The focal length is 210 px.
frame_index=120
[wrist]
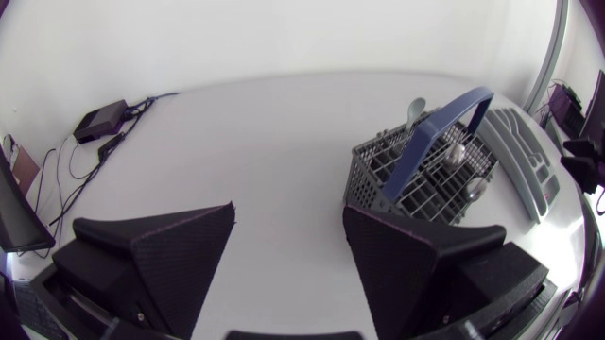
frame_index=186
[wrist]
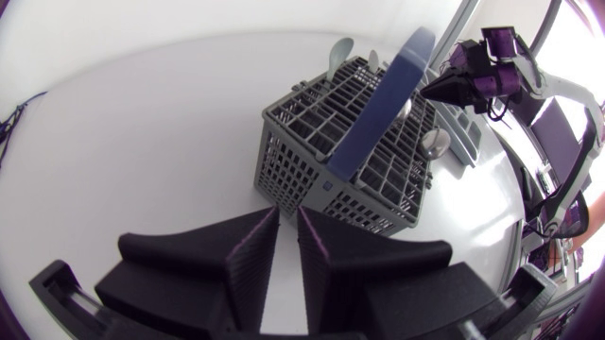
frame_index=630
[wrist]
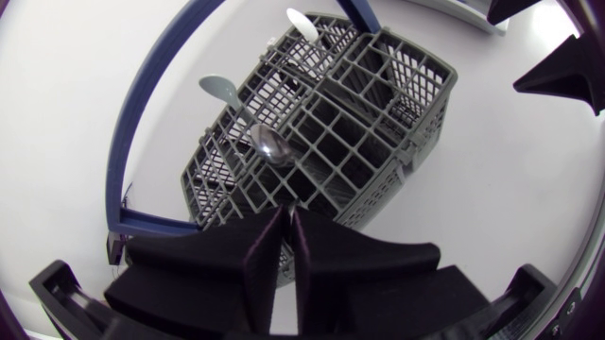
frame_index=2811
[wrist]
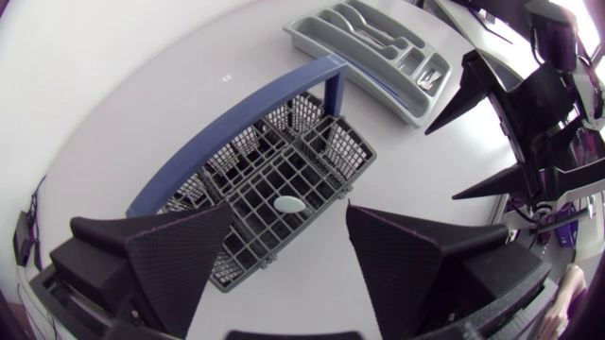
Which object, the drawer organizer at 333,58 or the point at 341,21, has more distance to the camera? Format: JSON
{"value": "point at 341,21"}
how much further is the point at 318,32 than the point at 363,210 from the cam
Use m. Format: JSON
{"value_m": 0.368}
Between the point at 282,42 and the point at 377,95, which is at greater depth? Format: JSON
{"value": "point at 282,42"}
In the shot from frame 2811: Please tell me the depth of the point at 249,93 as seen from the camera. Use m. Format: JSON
{"value_m": 0.406}
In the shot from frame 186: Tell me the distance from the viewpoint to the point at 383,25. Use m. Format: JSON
{"value_m": 0.787}
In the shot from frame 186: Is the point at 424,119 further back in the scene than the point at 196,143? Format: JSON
{"value": false}
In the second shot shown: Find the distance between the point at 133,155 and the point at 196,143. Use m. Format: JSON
{"value_m": 0.094}
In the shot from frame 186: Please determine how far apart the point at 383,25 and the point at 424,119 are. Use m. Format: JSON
{"value_m": 0.809}
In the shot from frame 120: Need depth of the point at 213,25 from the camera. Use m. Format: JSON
{"value_m": 0.477}
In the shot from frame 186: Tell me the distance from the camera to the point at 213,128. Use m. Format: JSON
{"value_m": 0.293}
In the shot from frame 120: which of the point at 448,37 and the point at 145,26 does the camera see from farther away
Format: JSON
{"value": "point at 448,37"}
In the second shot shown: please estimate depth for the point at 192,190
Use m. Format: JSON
{"value_m": 0.231}
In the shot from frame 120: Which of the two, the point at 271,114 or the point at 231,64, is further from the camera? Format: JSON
{"value": "point at 231,64"}
